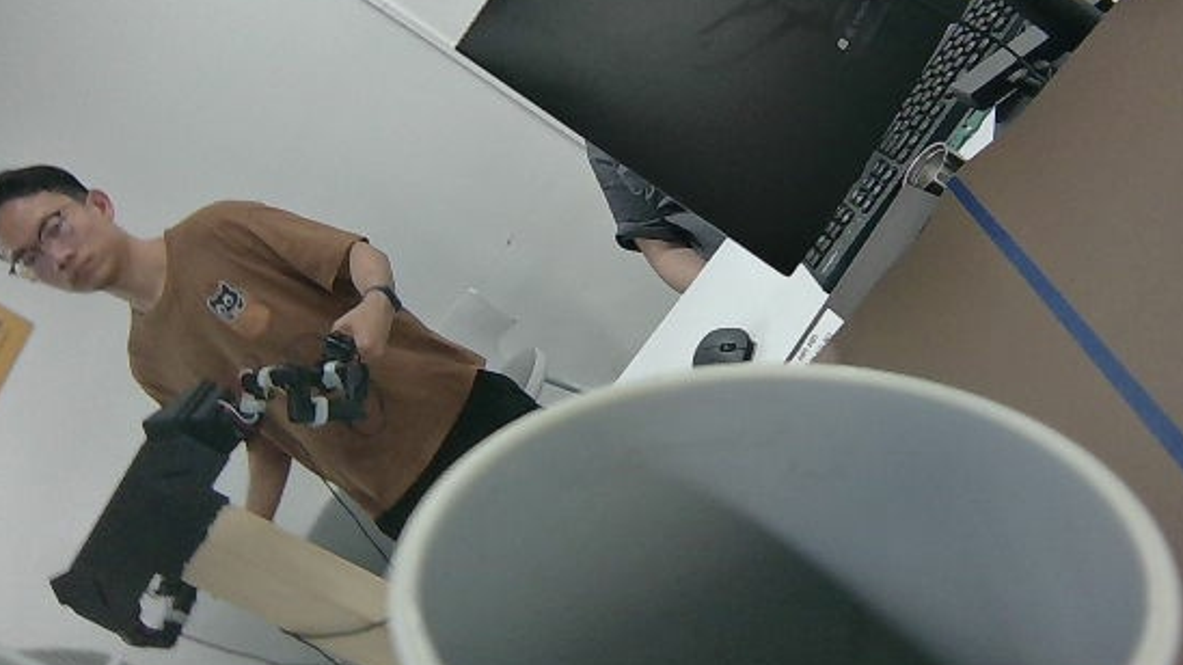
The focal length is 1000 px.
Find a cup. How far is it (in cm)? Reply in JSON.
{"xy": [745, 545], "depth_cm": 15.9}
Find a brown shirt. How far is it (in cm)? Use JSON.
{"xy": [255, 294], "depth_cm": 188.7}
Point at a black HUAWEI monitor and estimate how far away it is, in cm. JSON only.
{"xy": [711, 5], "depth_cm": 76.1}
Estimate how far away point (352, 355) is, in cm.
175.1
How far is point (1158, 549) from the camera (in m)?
0.111
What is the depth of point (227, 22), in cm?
249.8
